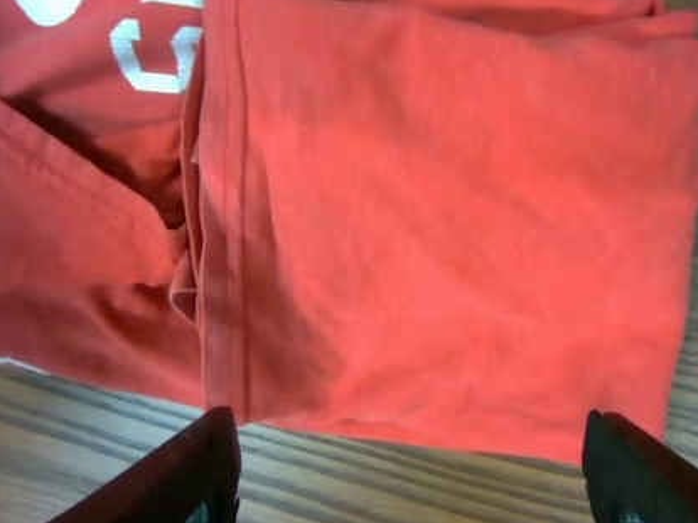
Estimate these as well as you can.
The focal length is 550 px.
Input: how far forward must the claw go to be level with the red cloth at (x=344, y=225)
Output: Something like 4 inches.
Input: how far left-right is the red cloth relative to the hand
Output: Just about 1 inch left.
